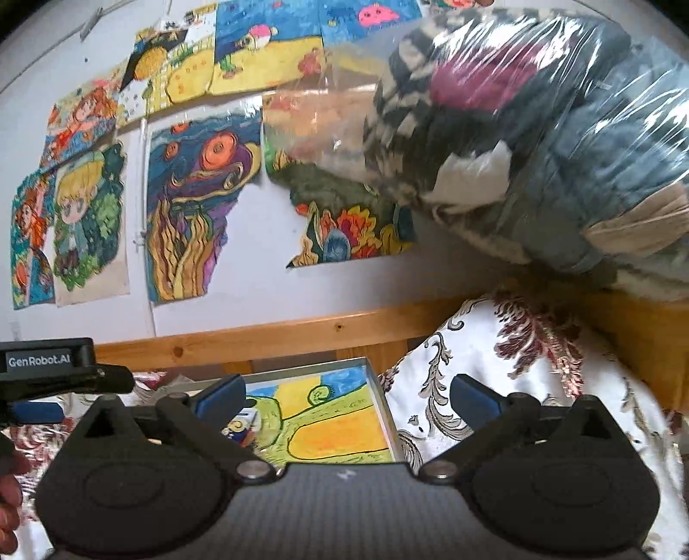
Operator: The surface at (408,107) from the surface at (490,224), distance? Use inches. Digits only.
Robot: 6.4
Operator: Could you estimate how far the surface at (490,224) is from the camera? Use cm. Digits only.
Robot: 34.0
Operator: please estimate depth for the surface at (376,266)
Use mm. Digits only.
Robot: 572
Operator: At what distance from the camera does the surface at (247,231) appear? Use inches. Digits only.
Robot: 21.9
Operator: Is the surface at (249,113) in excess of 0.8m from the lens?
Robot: no
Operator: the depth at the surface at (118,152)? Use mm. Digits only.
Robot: 520
